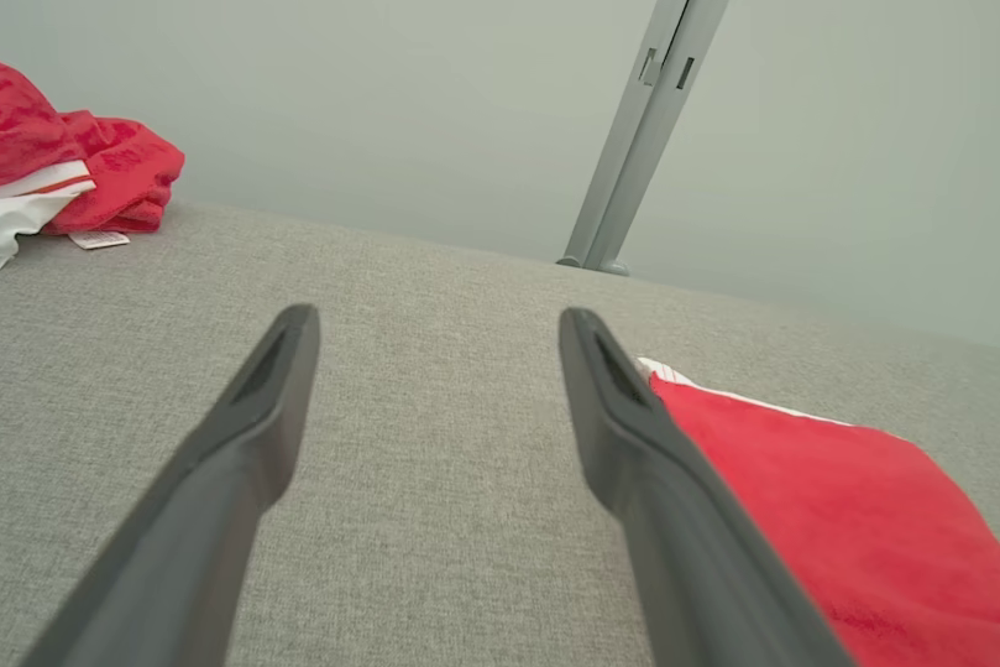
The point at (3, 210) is 0.032 m above the table.
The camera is 0.200 m above the table.
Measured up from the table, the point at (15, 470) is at 0.000 m.
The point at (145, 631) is 0.138 m above the table.
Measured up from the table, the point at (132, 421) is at 0.000 m.
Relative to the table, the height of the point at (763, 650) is 0.150 m.
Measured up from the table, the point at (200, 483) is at 0.139 m.
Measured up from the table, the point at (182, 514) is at 0.139 m.
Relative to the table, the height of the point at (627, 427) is 0.149 m.
